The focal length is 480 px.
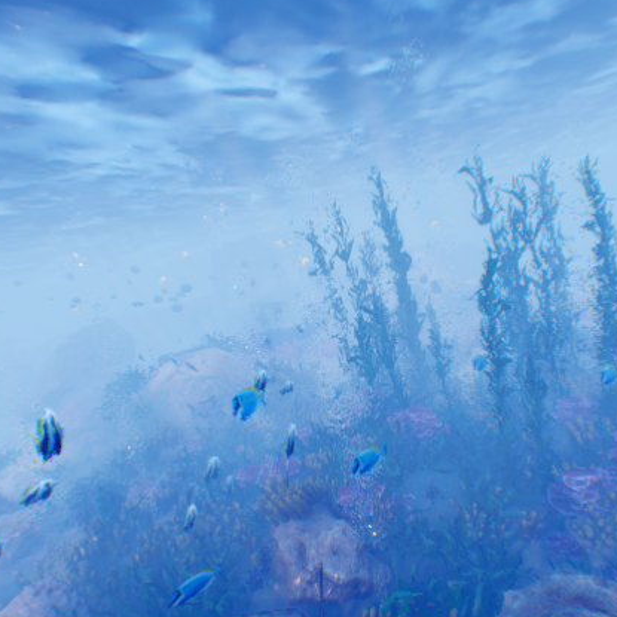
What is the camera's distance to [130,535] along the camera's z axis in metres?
13.1

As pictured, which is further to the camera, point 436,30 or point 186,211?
point 186,211

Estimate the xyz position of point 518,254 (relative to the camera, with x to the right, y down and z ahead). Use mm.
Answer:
(6489, -1586, 14405)

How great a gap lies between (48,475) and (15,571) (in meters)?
7.16

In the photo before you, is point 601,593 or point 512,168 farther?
point 512,168

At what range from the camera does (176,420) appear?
20.7m

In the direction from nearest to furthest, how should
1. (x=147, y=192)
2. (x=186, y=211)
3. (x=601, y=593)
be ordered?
(x=601, y=593) < (x=147, y=192) < (x=186, y=211)

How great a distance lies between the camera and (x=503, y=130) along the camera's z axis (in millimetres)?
31725

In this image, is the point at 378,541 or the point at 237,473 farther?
the point at 237,473

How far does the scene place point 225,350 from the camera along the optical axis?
83.9ft

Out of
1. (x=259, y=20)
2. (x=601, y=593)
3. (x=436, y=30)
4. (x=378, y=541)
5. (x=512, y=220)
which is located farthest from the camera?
(x=436, y=30)

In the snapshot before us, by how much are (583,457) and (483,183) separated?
8.14 metres

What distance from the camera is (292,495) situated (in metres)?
10.1

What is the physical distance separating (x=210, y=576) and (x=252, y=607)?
11.8 feet

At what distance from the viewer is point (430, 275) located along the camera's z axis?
38.9 metres

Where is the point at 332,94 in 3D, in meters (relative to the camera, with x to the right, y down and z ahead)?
(1.01, -8.19, 19.19)

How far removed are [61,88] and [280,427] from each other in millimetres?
13714

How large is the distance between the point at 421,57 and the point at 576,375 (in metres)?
12.6

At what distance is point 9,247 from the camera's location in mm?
38167

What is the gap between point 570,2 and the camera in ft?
49.9

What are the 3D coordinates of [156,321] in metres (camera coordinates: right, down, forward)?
(-15.28, 1.65, 49.81)

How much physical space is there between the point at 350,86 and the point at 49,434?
17.1 meters

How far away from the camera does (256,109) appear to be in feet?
63.0
